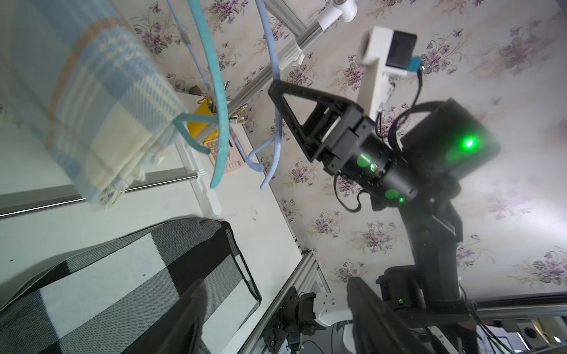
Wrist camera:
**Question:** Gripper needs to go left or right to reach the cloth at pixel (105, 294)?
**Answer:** left

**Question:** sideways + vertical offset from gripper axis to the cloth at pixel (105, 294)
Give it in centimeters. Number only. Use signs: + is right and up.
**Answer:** -30, -24

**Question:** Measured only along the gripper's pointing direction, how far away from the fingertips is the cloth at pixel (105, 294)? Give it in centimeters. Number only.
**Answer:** 15

